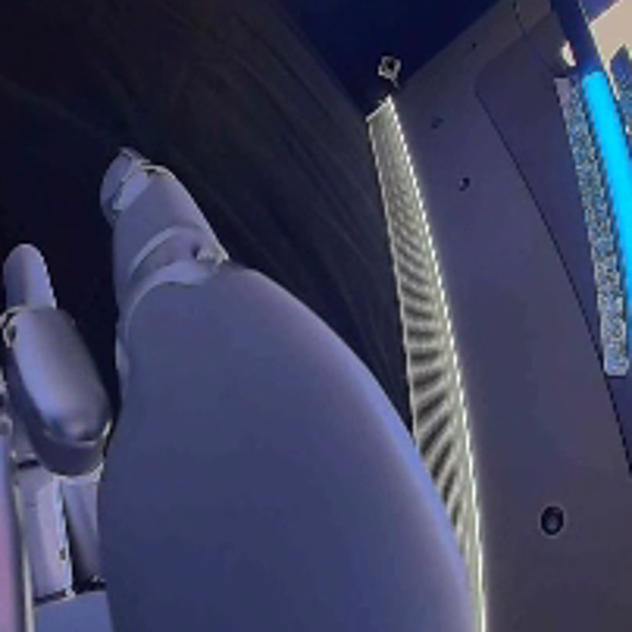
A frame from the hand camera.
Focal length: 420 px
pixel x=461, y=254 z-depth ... 6 ft
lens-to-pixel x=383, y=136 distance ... 9 ft
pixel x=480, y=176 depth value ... 7 ft
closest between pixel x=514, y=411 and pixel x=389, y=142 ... pixel x=514, y=411
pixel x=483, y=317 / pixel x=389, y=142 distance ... 4 ft
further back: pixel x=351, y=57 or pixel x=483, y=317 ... pixel x=351, y=57
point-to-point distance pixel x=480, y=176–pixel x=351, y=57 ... 4 ft
